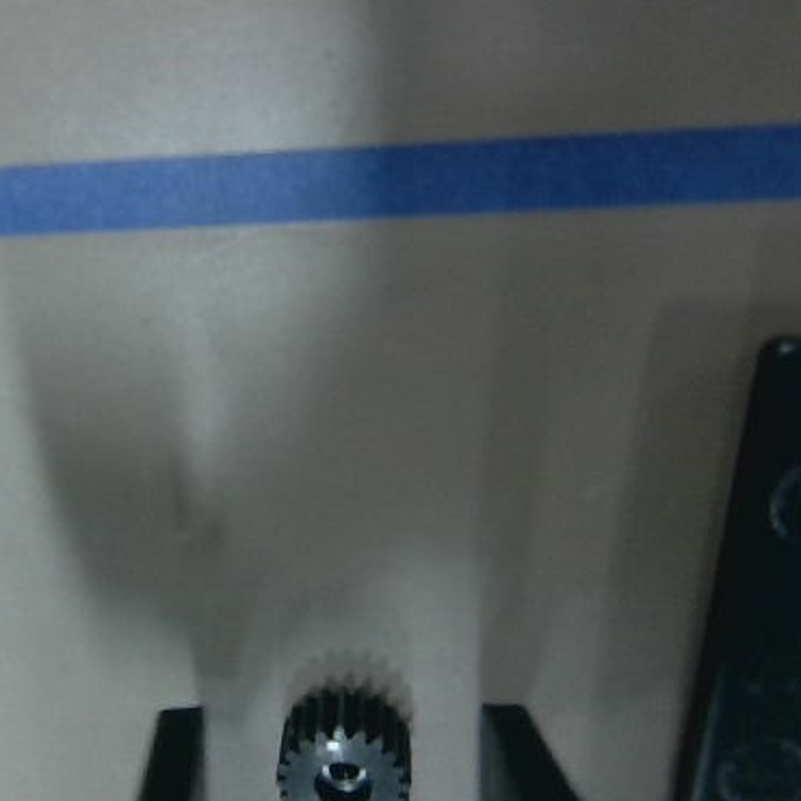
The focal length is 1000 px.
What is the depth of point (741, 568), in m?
0.144
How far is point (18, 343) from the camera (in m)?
0.152
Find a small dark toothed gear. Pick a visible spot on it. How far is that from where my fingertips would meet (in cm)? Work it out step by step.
Where the fingertips would meet: at (341, 764), depth ≈ 16.0 cm
Small dark toothed gear: at (347, 741), depth ≈ 16.0 cm
Forward = object depth - fingertip depth = 16.0 - 16.0 = 0.0 cm
Right of the fingertips ≈ 0.1 cm
Down from the fingertips ≈ -0.4 cm
Straight-line distance = sqrt(forward^2 + right^2 + down^2) = sqrt(0.0^2 + 0.1^2 + (-0.4)^2) = 0.4 cm
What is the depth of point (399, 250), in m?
0.142
